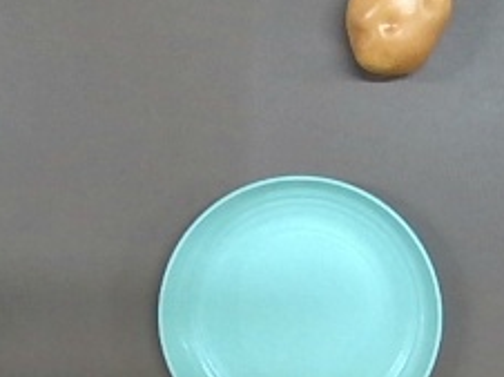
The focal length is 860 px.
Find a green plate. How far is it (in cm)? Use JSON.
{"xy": [299, 300], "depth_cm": 61.2}
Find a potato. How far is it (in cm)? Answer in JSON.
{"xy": [398, 10], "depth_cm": 55.3}
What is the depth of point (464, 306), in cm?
62.1
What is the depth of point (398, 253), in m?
0.602
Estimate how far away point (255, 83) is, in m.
0.612
